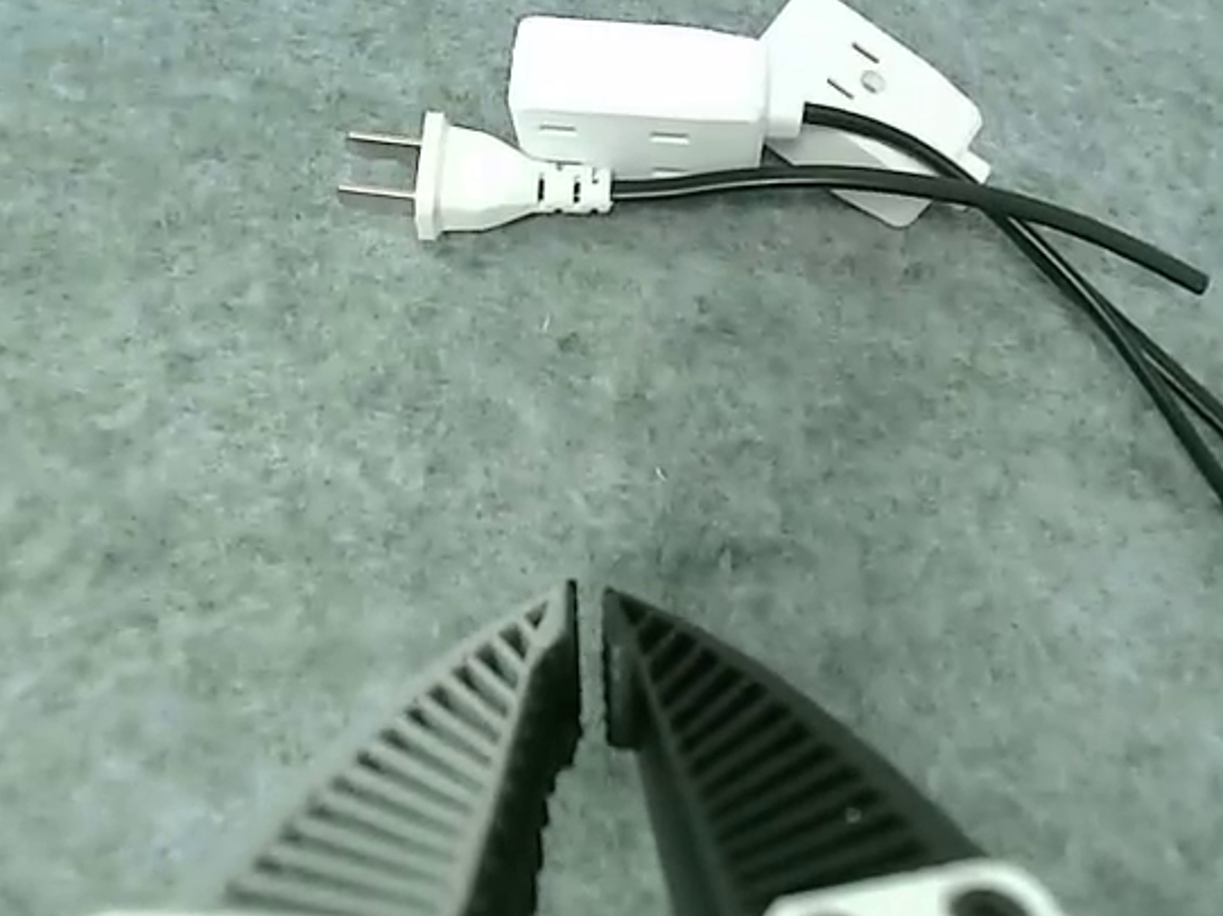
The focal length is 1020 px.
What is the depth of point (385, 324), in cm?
16.2
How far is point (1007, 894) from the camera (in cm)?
7.6
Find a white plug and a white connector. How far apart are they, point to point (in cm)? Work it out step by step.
White plug: pixel (643, 100), depth ≈ 16.4 cm
White connector: pixel (478, 184), depth ≈ 16.4 cm
Gap in the image plane ≈ 2.9 cm
Depth gap = 16.4 − 16.4 = 0.0 cm
Distance = √(gap in the image plane² + depth gap²) = √(2.9² + 0.0²) = 2.9 cm
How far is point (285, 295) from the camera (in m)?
0.159
